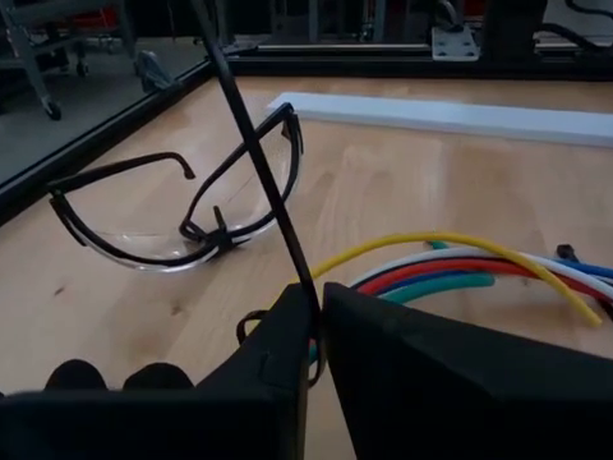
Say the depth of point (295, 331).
0.077m
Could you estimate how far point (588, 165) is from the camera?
0.312m
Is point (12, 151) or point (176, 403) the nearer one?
point (176, 403)
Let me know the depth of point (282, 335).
0.075m
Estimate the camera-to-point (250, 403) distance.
0.034m
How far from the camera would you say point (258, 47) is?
0.596m
